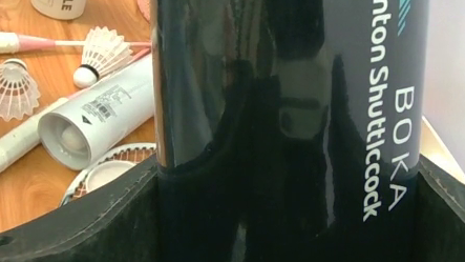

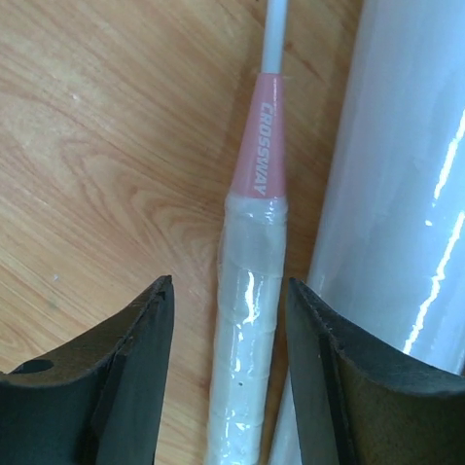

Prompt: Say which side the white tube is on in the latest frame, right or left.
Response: right

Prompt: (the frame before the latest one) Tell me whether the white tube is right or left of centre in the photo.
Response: left

